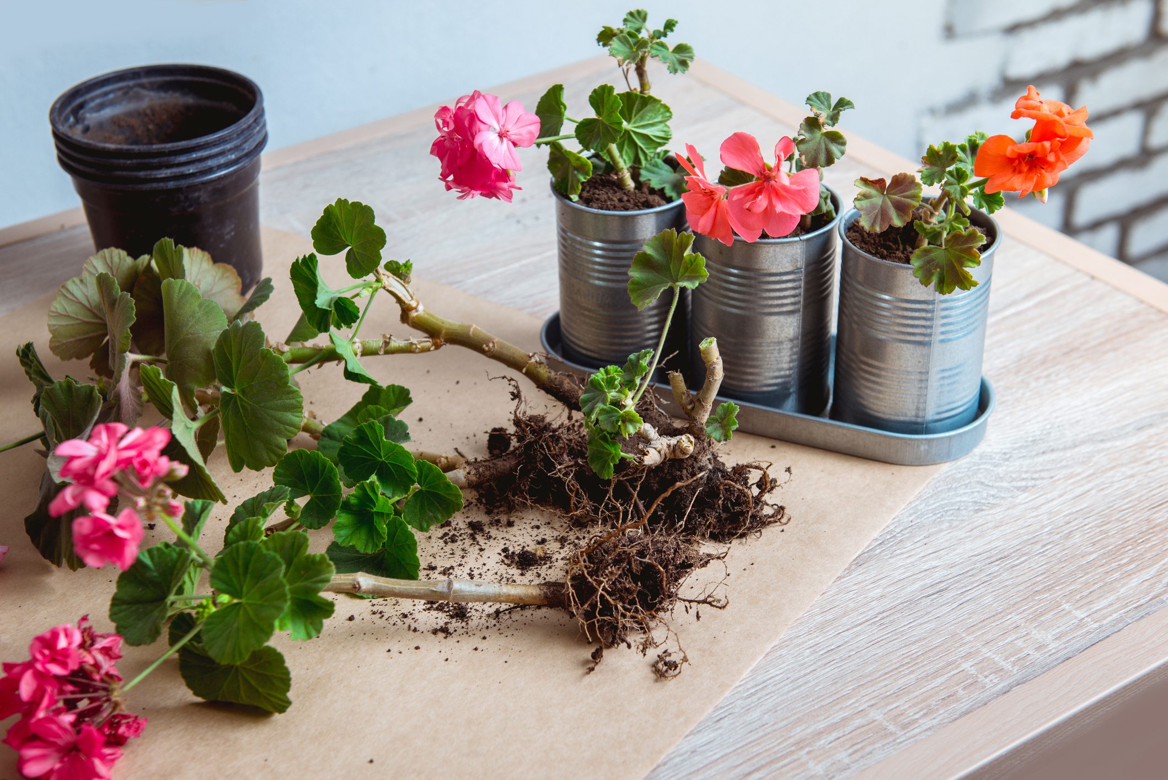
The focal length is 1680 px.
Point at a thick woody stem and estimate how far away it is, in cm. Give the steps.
Pixel: (450, 588)
Endpoints: (328, 584), (564, 598)
Apparent size = sqrt((564 - 328)^2 + (598 - 584)^2) = 236 px
Real size ≈ 13.0 cm
Distance = focal length * real size / apparent size = 1680 * 13.0 / 236 = 92.5 cm
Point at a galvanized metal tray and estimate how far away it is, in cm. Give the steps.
Pixel: (824, 425)
Endpoints: (543, 348), (971, 450)
Apparent size = sqrt((971 - 543)^2 + (450 - 348)^2) = 440 px
Real size ≈ 27.5 cm
Distance = focal length * real size / apparent size = 1680 * 27.5 / 440 = 105.0 cm
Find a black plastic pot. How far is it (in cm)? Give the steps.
Pixel: (166, 160)
Endpoints: (65, 92), (257, 219)
Apparent size = sqrt((257 - 65)^2 + (219 - 92)^2) = 230 px
Real size ≈ 16.3 cm
Distance = focal length * real size / apparent size = 1680 * 16.3 / 230 = 119.1 cm
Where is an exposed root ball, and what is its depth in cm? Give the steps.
Pixel: (628, 584)
Endpoints: (576, 618), (693, 544)
Apparent size = sqrt((693 - 576)^2 + (618 - 544)^2) = 138 px
Real size ≈ 7.6 cm
Distance = focal length * real size / apparent size = 1680 * 7.6 / 138 = 92.5 cm
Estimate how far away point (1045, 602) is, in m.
0.941
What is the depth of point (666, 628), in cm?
92.7
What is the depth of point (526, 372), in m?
1.080
